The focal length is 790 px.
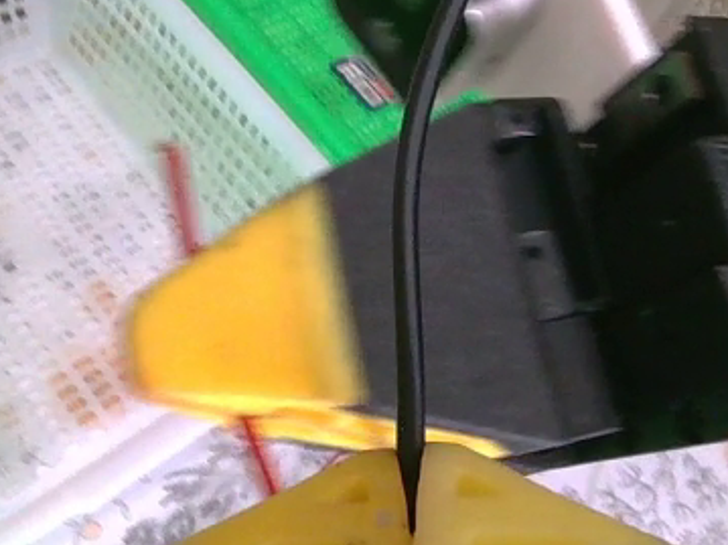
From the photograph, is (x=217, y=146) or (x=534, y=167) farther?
(x=217, y=146)

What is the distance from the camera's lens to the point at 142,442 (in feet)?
1.141

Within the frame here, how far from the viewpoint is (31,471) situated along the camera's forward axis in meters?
0.427

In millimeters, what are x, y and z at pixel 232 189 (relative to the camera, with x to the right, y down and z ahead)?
(-82, -53, 498)

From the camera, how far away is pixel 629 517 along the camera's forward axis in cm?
50.8

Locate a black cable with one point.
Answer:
(428, 67)

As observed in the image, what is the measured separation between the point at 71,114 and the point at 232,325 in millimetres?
472

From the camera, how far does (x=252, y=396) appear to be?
0.116m

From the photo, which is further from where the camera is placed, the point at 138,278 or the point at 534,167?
the point at 138,278

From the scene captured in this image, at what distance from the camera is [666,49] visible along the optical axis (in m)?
0.128

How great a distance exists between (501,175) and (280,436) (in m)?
0.057

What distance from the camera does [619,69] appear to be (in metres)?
0.157

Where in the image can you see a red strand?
[179, 201]

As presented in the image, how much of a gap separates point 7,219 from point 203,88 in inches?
5.70

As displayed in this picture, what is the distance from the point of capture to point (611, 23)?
15.5cm

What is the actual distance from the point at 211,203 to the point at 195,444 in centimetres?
15.2

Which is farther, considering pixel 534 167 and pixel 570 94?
pixel 570 94

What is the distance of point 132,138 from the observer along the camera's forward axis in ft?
1.768

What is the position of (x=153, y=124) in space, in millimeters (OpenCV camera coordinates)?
(-141, -99, 528)
